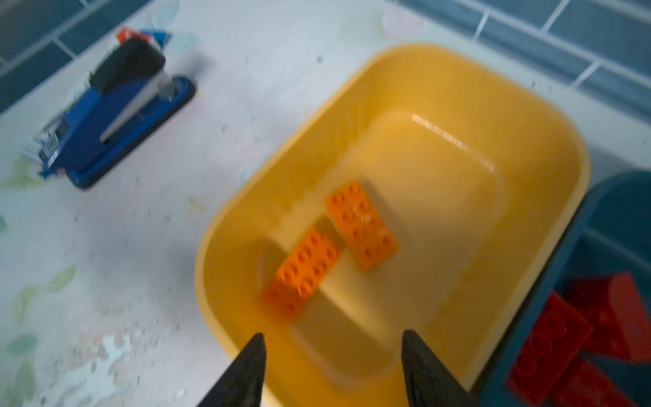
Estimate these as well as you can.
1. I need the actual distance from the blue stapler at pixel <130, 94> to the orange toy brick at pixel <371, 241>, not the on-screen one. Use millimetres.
271
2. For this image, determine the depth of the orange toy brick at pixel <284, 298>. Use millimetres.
177
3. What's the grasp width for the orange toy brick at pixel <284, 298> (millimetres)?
20
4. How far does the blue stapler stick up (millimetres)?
60
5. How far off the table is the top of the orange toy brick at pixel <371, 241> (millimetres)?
29
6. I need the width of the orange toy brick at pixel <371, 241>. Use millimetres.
33
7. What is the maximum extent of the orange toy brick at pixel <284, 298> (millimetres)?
32
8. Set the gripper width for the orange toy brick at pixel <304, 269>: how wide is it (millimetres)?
32
